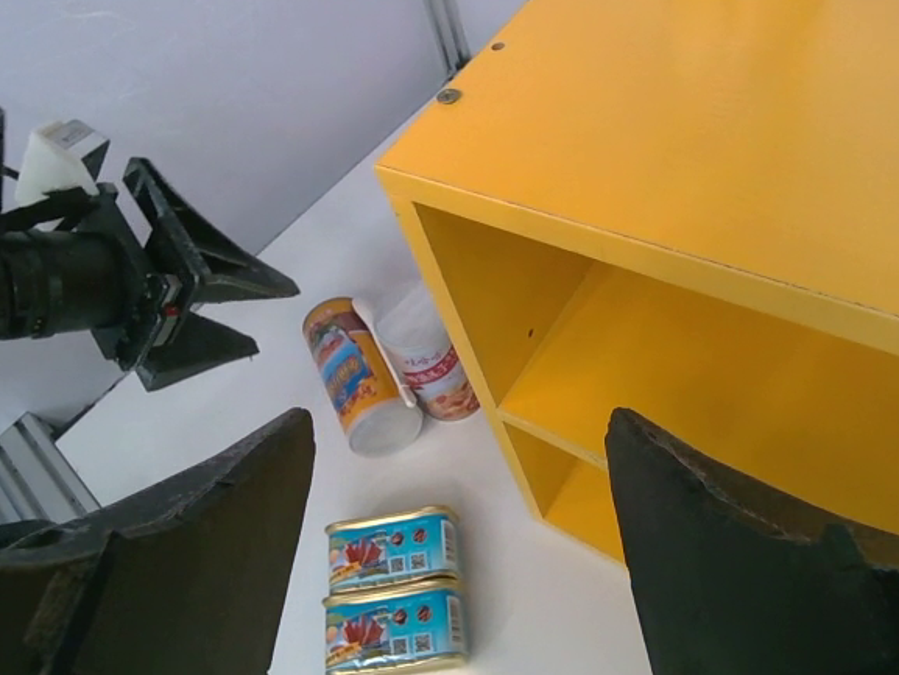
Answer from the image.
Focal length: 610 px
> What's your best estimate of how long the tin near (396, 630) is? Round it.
That's around 9 centimetres.
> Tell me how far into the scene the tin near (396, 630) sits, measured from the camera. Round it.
Close to 40 centimetres.
